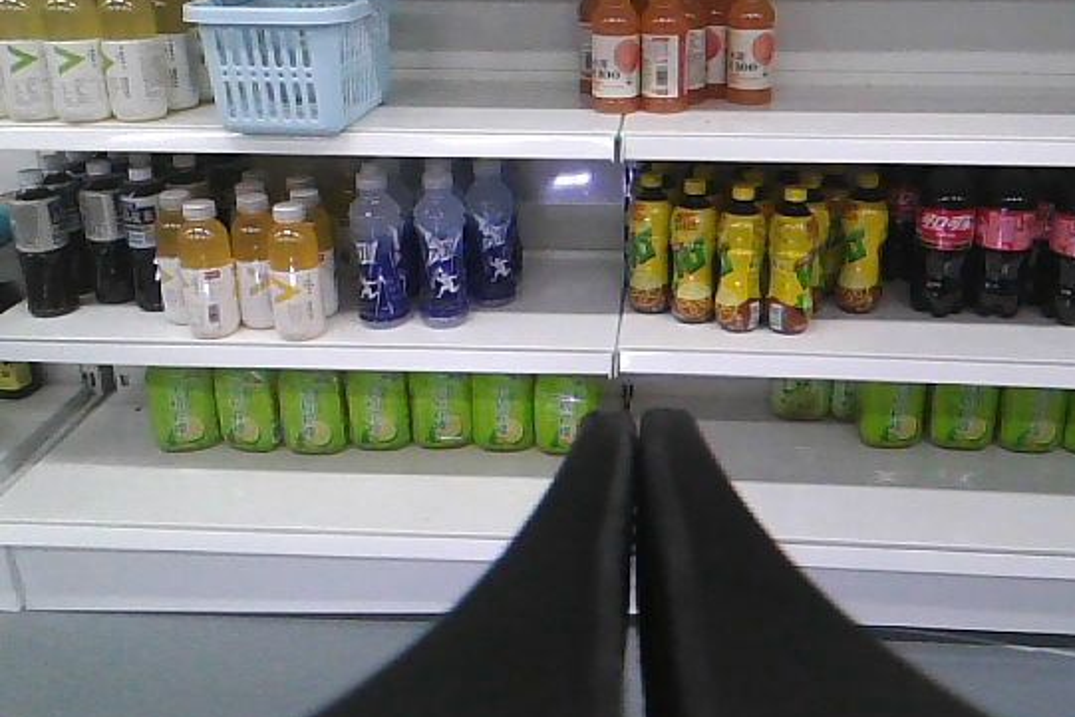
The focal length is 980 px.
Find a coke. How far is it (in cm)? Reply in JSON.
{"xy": [1014, 249], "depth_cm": 136.0}
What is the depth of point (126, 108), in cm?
123.9
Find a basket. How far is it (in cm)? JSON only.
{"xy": [291, 48], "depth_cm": 114.5}
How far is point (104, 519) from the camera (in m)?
1.384
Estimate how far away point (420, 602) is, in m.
1.407
